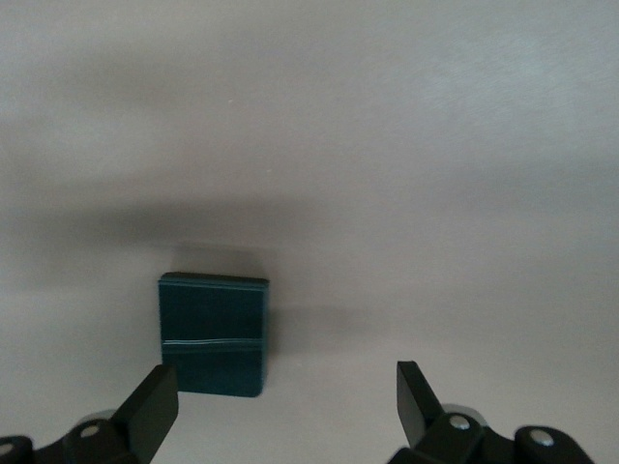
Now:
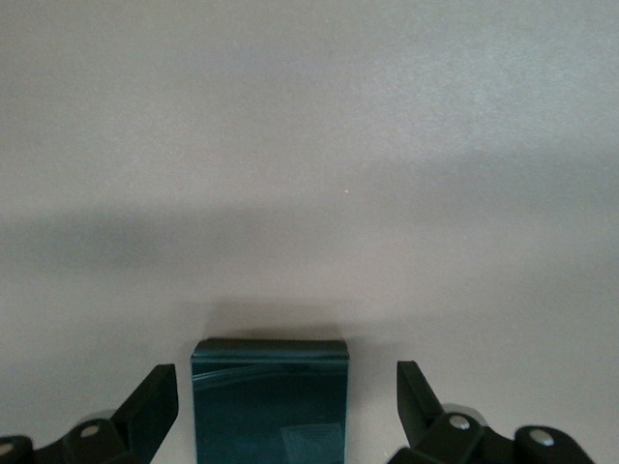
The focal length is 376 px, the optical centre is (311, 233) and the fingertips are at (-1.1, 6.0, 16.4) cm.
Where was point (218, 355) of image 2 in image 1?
[177, 280]
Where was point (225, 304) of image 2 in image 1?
[185, 248]
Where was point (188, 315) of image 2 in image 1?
[158, 254]
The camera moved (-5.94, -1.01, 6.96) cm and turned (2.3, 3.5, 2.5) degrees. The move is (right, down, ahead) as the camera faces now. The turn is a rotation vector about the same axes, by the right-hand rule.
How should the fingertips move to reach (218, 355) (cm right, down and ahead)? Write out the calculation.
Same point in image 1: (177, 280)
Lens distortion: small
Without the rotation = (177, 280) rotated by (-2.3, -3.5, -2.5) degrees = (152, 303)
Disparity in x = 152 - 218 = -66 px
Pixels from centre = 152 - 311 = -159 px
Depth = (focal length * move right - pixels from centre * move ahead) / disparity = (376 * (-5.94) - (-159) * 6.96) / (-66) = (-2233.44 - (-1106.64)) / (-66) = -1126.8 / (-66) = 17.1 cm
Right of the camera = (x - centre x) * depth / focal length = (218 - 311) * 17.1 / 376 = -4.2 cm
Down from the camera = (y - centre y) * depth / focal length = (355 - 233) * 17.1 / 376 = 5.5 cm
From the fingertips = (right, down, depth) - fingertips = (-4.2, 5.5, 17.1) - (-1.1, 6.0, 16.4) = (-3.1, -0.5, 0.7) cm
If I closed now, would that point be between the fingertips? maybe
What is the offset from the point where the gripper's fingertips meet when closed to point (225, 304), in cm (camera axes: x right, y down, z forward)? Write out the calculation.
Same point in image 1: (185, 248)
Lens distortion: small
Without the rotation = (185, 248) rotated by (-2.3, -3.5, -2.5) degrees = (160, 270)
Disparity in x = 160 - 225 = -65 px
Pixels from centre = 160 - 311 = -151 px
Depth = (focal length * move right - pixels from centre * move ahead) / disparity = (376 * (-5.94) - (-151) * 6.96) / (-65) = (-2233.44 - (-1050.96)) / (-65) = -1182.48 / (-65) = 18.2 cm
Right of the camera = (x - centre x) * depth / focal length = (225 - 311) * 18.2 / 376 = -4.2 cm
Down from the camera = (y - centre y) * depth / focal length = (304 - 233) * 18.2 / 376 = 3.4 cm
From the fingertips = (right, down, depth) - fingertips = (-4.2, 3.4, 18.2) - (-1.1, 6.0, 16.4) = (-3.1, -2.6, 1.8) cm
If I closed now, would that point be between the fingertips? no
